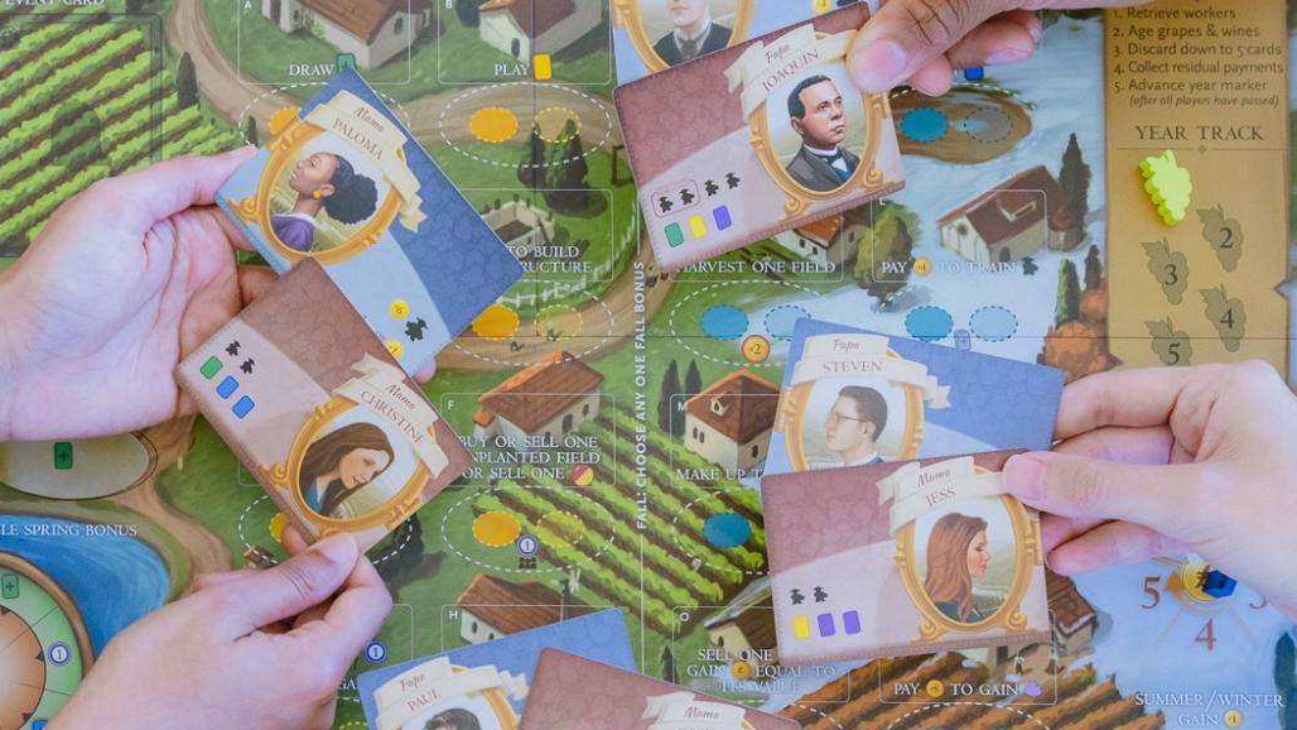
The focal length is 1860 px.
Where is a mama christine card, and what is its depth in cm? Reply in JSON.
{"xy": [371, 219], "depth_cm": 60.2}
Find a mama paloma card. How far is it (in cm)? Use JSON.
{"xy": [321, 411], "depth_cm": 59.8}
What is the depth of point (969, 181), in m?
0.618
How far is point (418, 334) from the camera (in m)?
0.604
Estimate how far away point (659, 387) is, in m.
0.616
